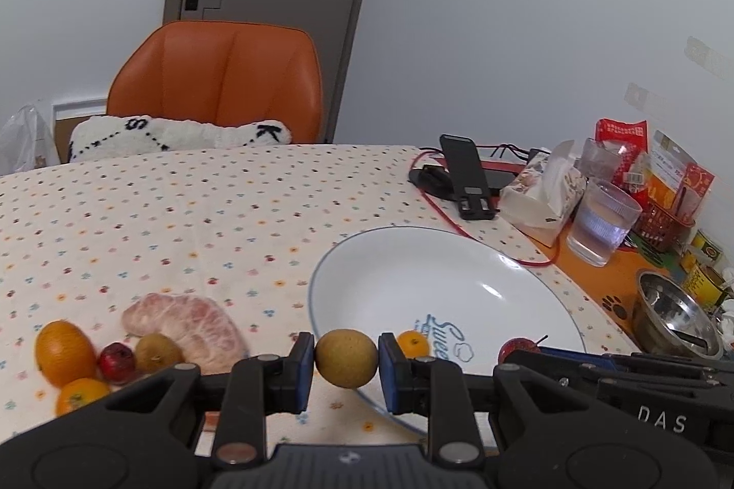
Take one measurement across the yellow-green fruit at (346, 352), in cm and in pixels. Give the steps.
Actual size ≈ 2.3 cm
Edge pixels: (346, 328), (346, 388)
Apparent size = 388 - 328 = 60 px
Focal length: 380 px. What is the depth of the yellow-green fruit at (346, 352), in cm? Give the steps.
Depth = focal length * actual size / apparent size = 380 * 2.3 / 60 = 14.6 cm
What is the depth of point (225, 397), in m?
0.080
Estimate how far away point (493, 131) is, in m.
1.055
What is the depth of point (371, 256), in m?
0.300
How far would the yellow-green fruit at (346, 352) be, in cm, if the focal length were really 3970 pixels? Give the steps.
Depth = focal length * actual size / apparent size = 3970 * 2.3 / 60 = 152.2 cm
